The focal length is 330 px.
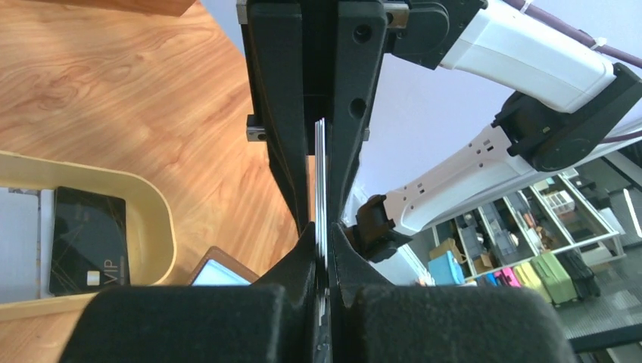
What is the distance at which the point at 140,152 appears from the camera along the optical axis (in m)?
0.350

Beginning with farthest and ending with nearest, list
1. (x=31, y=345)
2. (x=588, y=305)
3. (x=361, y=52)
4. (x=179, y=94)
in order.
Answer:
(x=588, y=305) > (x=179, y=94) > (x=31, y=345) > (x=361, y=52)

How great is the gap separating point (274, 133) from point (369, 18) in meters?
0.066

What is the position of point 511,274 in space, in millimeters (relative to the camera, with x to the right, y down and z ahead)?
(2123, 1037, 3729)

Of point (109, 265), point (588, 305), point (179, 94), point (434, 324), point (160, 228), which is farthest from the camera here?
point (588, 305)

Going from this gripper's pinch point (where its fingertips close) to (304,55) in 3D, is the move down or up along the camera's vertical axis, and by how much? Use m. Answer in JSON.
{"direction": "up", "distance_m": 0.079}

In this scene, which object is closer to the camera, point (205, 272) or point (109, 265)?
point (109, 265)

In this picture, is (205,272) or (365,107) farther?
(205,272)

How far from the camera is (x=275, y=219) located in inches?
19.59

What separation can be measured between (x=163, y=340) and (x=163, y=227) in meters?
0.297

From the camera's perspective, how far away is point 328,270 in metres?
0.091

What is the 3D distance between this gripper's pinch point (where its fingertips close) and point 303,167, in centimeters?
3.0

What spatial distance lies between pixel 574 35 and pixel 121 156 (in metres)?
0.458

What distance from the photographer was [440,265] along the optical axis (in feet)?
12.427

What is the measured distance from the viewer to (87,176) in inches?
10.21

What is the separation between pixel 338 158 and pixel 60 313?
0.768 ft

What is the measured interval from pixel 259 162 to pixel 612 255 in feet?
15.074

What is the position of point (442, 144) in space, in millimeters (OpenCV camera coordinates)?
(278, -98, 784)

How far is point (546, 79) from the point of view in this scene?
0.961 ft

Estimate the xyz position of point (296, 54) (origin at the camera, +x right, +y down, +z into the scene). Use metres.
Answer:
(-0.013, -0.056, 0.140)

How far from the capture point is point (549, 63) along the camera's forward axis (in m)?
0.280

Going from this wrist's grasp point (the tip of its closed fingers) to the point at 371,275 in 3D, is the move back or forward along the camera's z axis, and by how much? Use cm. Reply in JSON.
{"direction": "back", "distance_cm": 6.5}

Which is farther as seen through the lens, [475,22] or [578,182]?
[578,182]

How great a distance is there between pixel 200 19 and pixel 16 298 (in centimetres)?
52.4

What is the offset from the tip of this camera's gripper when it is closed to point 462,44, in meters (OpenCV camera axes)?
(0.103, -0.125, 0.097)

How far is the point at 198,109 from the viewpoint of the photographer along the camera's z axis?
0.466 metres

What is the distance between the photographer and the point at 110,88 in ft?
1.166
